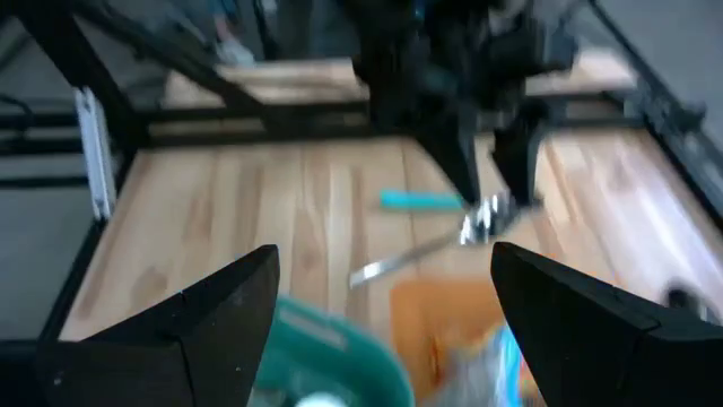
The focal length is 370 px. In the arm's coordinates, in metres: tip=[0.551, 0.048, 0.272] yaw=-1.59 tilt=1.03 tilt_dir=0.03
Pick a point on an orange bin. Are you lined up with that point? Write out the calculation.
Orange bin: at (453, 317)
Where the gripper would land if lowered vertically: (397, 389)
Gap right in the picture: about 0.061 m
Gap up in the picture: about 0.088 m
Picture right, in the arm's axes = (cos(yaw), sin(yaw)) = (cos(-1.59), sin(-1.59)) = (-0.019, -1.000)
Picture up, in the arm's axes = (-sin(yaw), cos(yaw)) = (1.000, -0.019)
Move = gap right * picture right + gap up * picture up = 0.061 * (-0.019, -1.000) + 0.088 * (1.000, -0.019) = (0.087, -0.063) m
New position = tip + move = (0.551, 0.048) + (0.087, -0.063) = (0.638, -0.015) m
Distance to move = sqrt(0.087^2 + (-0.063)^2) = 0.107 m
Lined up (within 0.02 m)? 0.107 >= 0.02, so no
